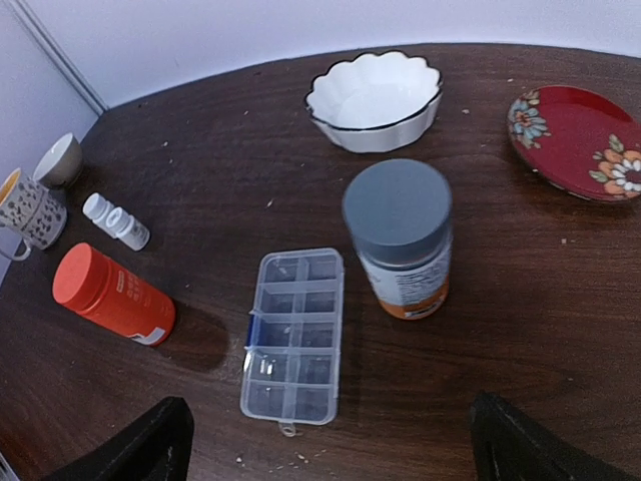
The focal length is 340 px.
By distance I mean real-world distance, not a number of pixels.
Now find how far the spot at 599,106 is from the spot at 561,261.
19.6 cm
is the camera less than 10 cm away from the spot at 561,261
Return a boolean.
false
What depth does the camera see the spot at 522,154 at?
25.0 cm
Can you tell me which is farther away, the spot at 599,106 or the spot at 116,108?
the spot at 116,108
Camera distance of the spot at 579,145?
25.2 cm
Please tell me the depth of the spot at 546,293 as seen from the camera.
20.8 cm
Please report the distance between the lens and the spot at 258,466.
20.2 cm
